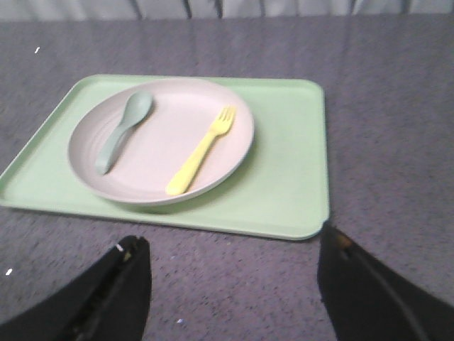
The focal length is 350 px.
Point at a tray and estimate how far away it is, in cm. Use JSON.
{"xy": [274, 197], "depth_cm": 37.2}
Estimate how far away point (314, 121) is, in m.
0.449
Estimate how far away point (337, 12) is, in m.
0.657
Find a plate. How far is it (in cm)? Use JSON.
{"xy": [188, 103], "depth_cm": 49.8}
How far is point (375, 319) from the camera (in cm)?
7.5
